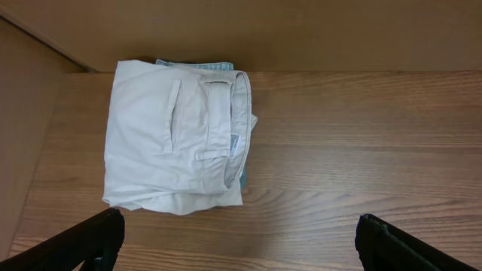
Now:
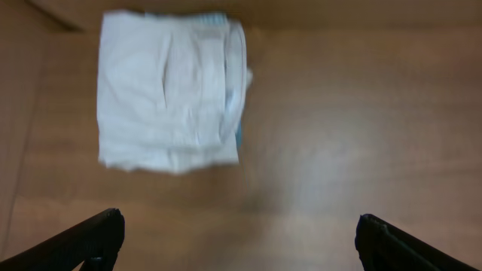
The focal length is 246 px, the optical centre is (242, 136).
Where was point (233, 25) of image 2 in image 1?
[239, 71]
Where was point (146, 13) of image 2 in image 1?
[157, 60]
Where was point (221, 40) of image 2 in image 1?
[227, 86]
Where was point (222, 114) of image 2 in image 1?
[227, 159]
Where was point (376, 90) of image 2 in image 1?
[376, 134]
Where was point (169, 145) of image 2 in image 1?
[173, 188]
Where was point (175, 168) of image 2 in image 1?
[179, 209]
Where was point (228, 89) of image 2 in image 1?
[233, 134]
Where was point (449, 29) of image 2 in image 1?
[442, 78]
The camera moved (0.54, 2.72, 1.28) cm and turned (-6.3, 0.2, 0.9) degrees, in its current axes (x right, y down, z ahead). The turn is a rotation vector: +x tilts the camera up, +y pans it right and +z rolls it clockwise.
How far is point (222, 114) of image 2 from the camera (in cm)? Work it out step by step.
Same point in image 1: (227, 159)
Lens distortion: small
Corrected for the turn = (227, 159) rotated by (6.3, -0.2, -0.9) degrees = (226, 132)
Disparity in y = 132 - 114 = 18 px
Pixels from centre = 132 - 136 = -4 px
Depth = (focal length * move down - pixels from centre * move ahead) / disparity = (246 * 2.72 - (-4) * 1.28) / 18 = (669.12 - (-5.12)) / 18 = 674.24 / 18 = 37.5 cm
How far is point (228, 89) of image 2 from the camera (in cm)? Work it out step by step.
Same point in image 1: (233, 134)
Lens distortion: small
Corrected for the turn = (233, 134) rotated by (6.3, -0.2, -0.9) degrees = (232, 107)
Disparity in y = 107 - 89 = 18 px
Pixels from centre = 107 - 136 = -29 px
Depth = (focal length * move down - pixels from centre * move ahead) / disparity = (246 * 2.72 - (-29) * 1.28) / 18 = (669.12 - (-37.12)) / 18 = 706.24 / 18 = 39.2 cm
